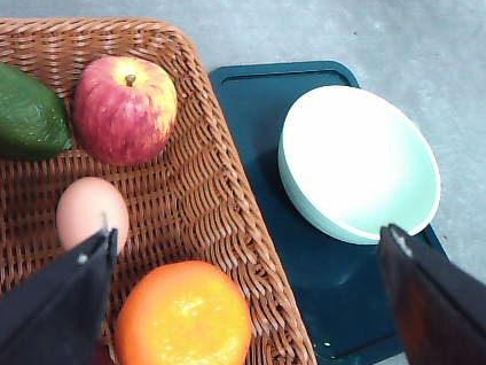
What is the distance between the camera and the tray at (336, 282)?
Around 40.8 cm.
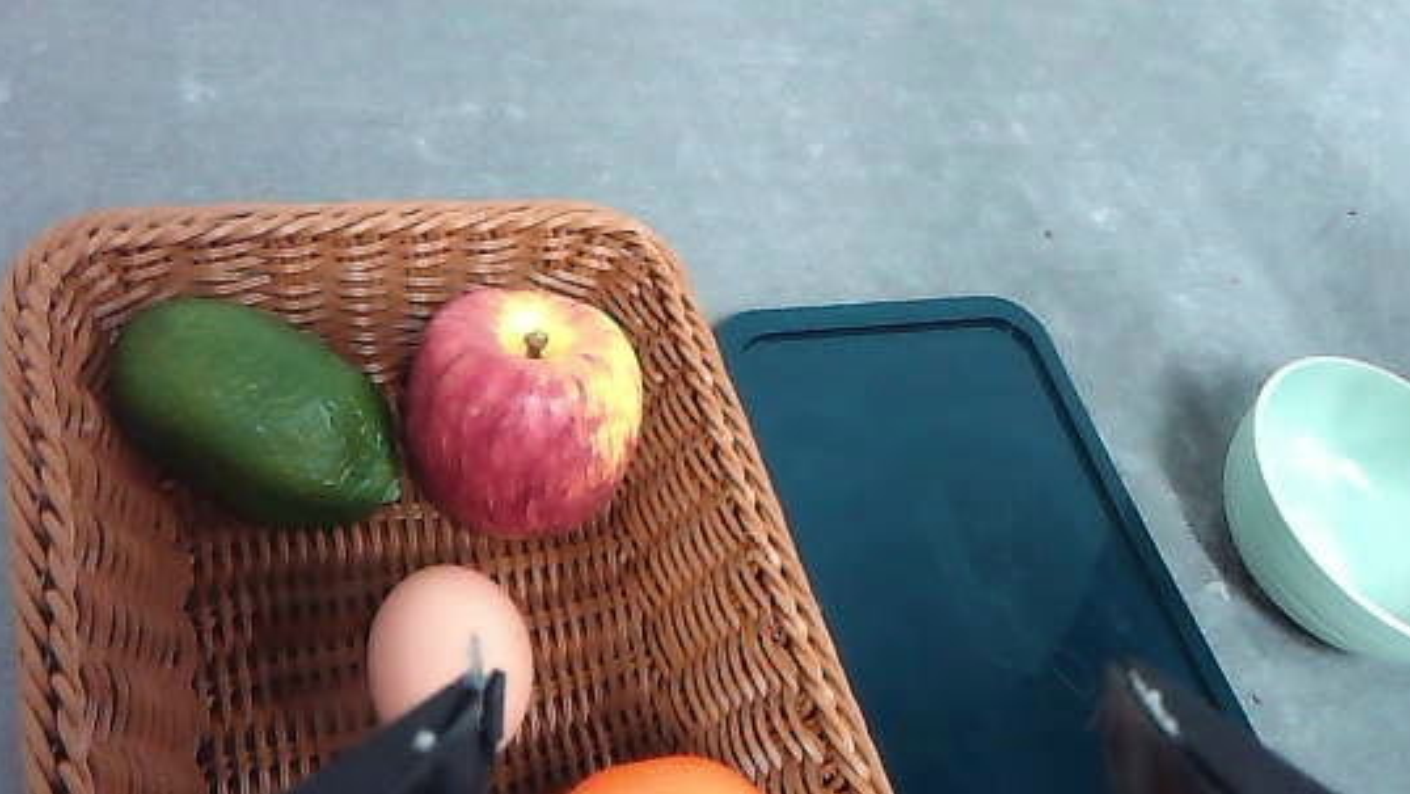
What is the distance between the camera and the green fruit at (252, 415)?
Around 32.7 cm.
